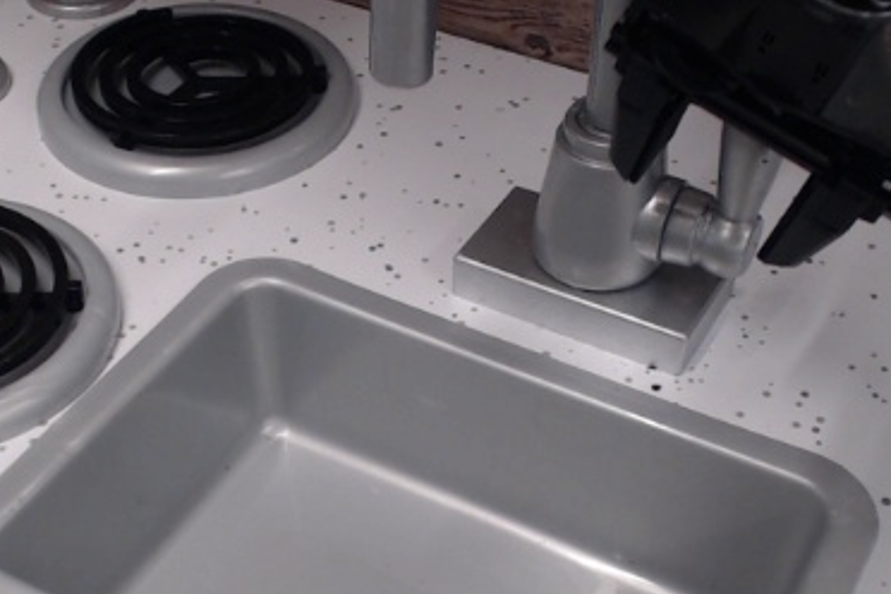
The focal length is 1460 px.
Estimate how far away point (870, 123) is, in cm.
39.7
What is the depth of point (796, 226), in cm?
42.9
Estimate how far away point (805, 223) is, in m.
0.426
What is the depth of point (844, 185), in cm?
40.7
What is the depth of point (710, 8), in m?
0.407
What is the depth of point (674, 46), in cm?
41.4
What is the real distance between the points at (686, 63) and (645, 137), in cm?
2.6
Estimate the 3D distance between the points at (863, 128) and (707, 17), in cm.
5.3
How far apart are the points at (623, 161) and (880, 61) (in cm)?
8.1
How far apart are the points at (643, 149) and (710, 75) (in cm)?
3.3
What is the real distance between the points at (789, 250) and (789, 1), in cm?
8.9
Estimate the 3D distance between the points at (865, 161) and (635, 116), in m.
0.067
